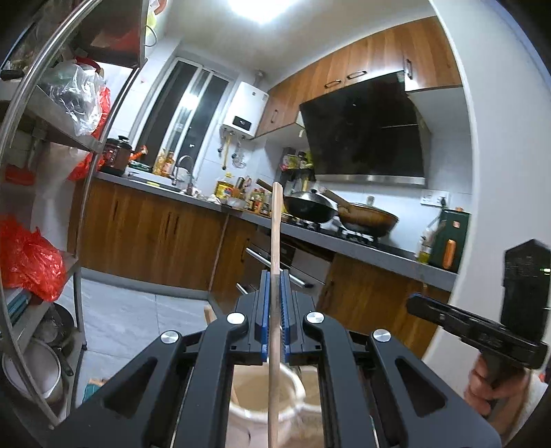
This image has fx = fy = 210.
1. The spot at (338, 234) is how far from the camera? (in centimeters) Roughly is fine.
104cm
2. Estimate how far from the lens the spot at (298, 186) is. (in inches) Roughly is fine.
72in
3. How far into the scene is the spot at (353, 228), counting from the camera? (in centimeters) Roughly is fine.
92cm
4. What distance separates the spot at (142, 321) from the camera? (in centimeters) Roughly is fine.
102cm
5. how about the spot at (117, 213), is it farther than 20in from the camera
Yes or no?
yes
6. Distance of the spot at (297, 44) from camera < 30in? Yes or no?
no
